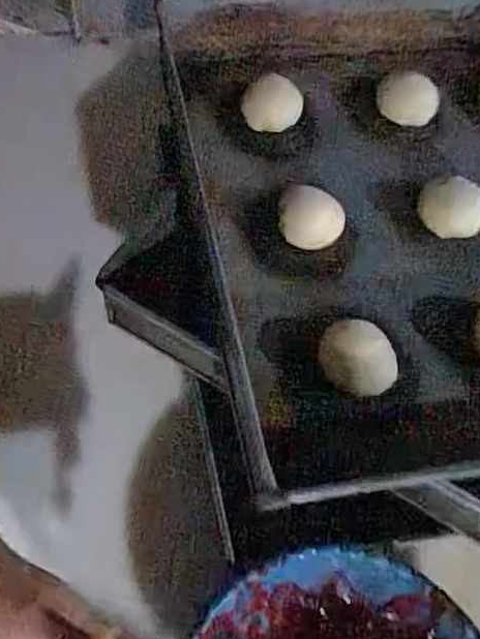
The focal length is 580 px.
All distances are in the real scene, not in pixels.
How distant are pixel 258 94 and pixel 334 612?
0.395 metres

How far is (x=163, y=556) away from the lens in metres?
0.457

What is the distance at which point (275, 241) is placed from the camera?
17.27 inches

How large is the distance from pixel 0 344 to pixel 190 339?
216 millimetres

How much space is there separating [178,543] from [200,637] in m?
0.081

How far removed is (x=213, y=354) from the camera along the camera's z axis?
0.402m

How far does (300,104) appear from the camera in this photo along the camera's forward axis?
47.2cm

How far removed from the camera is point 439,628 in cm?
40.4

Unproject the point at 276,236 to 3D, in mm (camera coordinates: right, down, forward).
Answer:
(27, -64, 440)

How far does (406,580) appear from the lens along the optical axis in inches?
16.20

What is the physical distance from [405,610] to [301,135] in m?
0.359

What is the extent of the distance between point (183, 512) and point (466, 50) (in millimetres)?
498

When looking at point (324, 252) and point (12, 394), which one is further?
point (12, 394)

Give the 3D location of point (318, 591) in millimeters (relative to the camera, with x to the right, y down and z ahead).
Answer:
(52, 186, 415)

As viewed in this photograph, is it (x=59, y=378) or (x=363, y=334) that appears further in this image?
(x=59, y=378)

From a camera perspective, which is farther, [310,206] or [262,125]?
[262,125]

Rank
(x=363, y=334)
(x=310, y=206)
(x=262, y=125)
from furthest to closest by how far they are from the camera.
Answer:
(x=262, y=125)
(x=310, y=206)
(x=363, y=334)

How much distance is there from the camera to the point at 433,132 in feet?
1.647

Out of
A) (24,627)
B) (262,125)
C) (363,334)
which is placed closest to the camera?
(24,627)

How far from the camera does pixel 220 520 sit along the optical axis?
0.449 meters

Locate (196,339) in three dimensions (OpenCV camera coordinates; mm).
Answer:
(-30, 13, 395)

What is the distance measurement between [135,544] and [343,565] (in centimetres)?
16.3

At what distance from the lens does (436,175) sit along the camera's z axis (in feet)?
1.589
